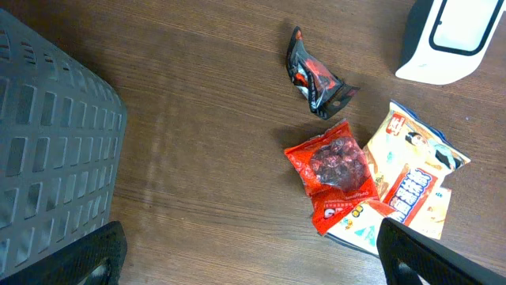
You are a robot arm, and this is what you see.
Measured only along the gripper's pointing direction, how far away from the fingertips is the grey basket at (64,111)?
13.7 cm

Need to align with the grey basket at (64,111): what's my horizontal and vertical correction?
left: 16.2 cm, up: 0.1 cm

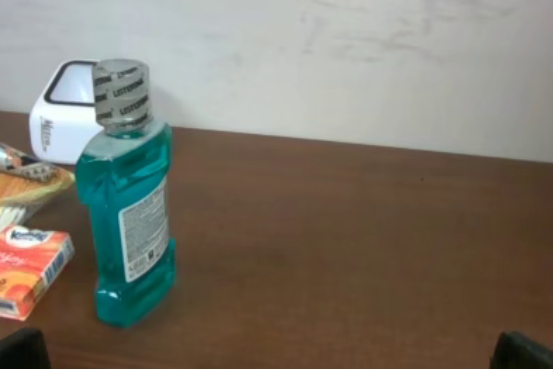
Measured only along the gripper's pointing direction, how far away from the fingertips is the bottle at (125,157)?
17.3 cm

